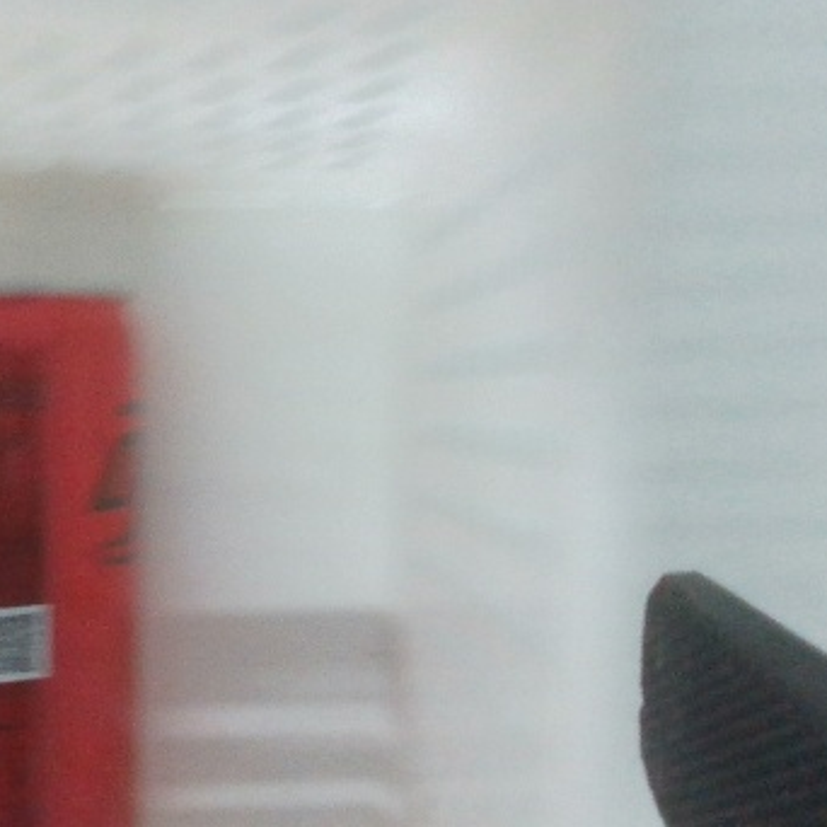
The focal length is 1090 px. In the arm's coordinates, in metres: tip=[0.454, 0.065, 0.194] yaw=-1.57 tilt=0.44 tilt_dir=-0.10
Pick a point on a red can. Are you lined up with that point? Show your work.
Red can: at (10, 414)
Where the gripper would land: (278, 561)
Offset right in the image ≈ -0.054 m
Offset up in the image ≈ 0.035 m
Image right, in the arm's axes = (cos(yaw), sin(yaw)) = (cos(-1.57), sin(-1.57)) = (0.001, -1.000)
Image up, in the arm's axes = (-sin(yaw), cos(yaw)) = (1.000, 0.001)
Move = offset right × image right + offset up × image up = -0.054 × (0.001, -1.000) + 0.035 × (1.000, 0.001) = (0.035, 0.054) m
New position = tip + move = (0.454, 0.065) + (0.035, 0.054) = (0.489, 0.119) m
Length of the move = √(0.035² + 0.054²) = 0.064 m
Lined up (within 0.02 m)? 0.064 ≥ 0.02, so no
